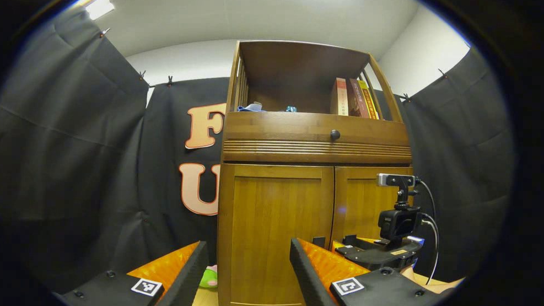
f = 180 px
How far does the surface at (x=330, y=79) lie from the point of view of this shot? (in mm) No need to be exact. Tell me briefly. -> The surface at (x=330, y=79) sits about 818 millimetres away.
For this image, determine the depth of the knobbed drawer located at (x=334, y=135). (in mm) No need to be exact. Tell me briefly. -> I'd estimate 425 millimetres.
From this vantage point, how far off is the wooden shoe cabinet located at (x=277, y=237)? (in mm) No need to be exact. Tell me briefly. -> Looks like 380 millimetres.
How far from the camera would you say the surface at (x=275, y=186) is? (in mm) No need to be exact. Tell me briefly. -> Around 406 millimetres.
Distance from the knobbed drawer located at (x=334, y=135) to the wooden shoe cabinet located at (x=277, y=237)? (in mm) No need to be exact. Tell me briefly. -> About 317 millimetres, straight-line.
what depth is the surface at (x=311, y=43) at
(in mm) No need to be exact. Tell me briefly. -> Close to 607 millimetres.
